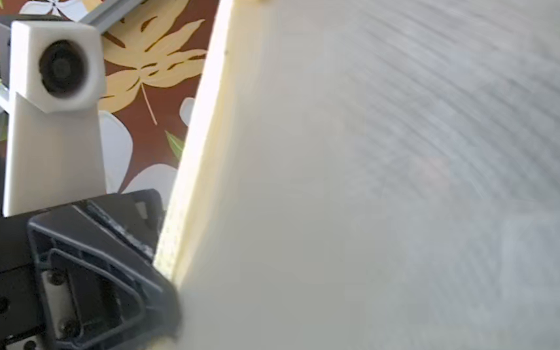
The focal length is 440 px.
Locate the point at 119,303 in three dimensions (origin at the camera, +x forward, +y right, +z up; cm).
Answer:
(17.4, -6.8, -5.1)

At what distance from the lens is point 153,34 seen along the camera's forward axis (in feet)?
2.188

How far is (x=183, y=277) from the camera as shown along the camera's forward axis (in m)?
0.136

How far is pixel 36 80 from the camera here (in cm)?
16.1

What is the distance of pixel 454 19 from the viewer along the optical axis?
72mm

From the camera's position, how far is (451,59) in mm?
70

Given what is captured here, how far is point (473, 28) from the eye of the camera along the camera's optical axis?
69 mm

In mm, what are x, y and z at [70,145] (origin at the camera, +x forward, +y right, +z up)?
(185, -94, 13)

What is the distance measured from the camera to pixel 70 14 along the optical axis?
1.977ft

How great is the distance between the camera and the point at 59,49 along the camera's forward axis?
0.549 feet

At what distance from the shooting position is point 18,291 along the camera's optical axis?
0.542 feet

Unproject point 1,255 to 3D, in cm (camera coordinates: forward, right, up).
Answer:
(15.7, -11.2, -3.0)
